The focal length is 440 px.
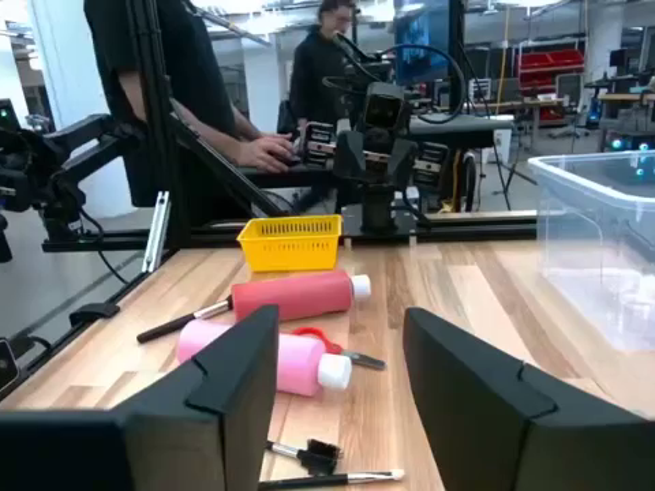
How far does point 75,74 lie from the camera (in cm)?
339.9

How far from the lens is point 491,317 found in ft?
1.66

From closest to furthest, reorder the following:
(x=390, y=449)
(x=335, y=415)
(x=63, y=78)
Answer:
(x=390, y=449), (x=335, y=415), (x=63, y=78)

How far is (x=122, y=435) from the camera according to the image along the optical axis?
0.110 feet

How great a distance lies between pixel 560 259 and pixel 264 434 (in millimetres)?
553

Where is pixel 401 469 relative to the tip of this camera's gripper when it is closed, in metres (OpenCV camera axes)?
(0.046, 0.135, 0.196)

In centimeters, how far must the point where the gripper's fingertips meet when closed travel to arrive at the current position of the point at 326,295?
40.2

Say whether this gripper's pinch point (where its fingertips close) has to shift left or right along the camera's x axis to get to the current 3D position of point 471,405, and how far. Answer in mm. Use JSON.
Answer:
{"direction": "right", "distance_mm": 20}

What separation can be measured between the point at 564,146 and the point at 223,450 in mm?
4642

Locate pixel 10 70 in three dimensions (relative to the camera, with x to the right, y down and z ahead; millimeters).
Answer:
(-3141, -1736, 4181)

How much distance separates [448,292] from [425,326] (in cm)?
50.0

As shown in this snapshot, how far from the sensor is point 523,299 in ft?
1.78

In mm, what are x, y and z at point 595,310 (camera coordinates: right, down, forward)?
(283, 69, 484)

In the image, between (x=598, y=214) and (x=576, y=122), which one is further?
(x=576, y=122)

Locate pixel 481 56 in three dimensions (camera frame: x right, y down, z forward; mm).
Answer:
(1396, -1730, 4141)

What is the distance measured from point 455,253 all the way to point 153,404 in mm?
684

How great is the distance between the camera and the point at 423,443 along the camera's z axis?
33.0 cm

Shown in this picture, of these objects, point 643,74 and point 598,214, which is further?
point 643,74

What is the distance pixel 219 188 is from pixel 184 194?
4.12 inches

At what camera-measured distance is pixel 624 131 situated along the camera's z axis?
3942 mm

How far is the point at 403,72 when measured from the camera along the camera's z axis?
4.112ft

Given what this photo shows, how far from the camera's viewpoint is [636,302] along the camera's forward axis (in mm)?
420

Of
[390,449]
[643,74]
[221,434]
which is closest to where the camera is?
[221,434]

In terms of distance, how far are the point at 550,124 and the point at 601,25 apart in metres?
0.93

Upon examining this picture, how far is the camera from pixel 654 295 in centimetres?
41.4

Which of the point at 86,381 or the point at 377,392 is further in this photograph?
the point at 86,381

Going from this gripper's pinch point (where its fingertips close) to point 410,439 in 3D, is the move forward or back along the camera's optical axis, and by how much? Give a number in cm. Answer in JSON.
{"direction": "forward", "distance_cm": 22.6}
